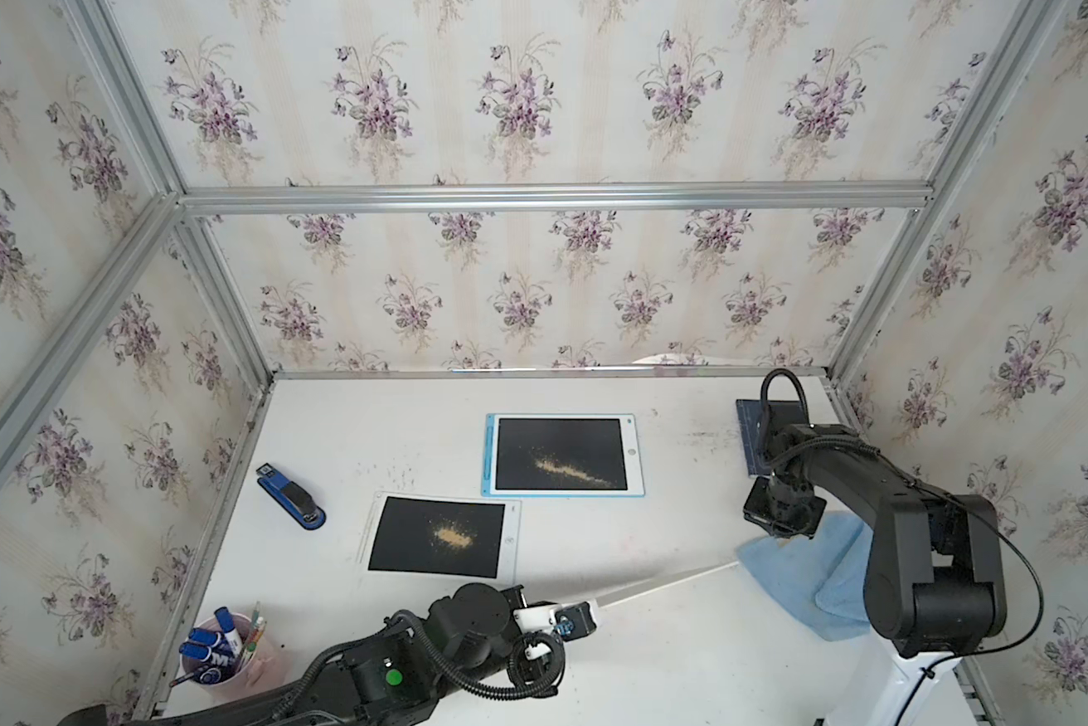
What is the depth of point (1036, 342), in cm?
82.2
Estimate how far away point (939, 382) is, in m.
1.008
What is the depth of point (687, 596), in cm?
92.8
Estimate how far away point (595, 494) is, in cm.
105.2
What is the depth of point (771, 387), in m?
0.871
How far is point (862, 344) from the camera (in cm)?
120.5
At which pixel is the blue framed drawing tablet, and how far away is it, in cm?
(566, 455), 110.6 cm
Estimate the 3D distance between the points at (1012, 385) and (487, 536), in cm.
80.6
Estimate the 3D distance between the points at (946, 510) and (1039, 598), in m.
0.102
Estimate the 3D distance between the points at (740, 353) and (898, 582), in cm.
81.6
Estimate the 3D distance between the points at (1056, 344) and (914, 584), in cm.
51.5
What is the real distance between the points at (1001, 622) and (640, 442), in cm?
65.7
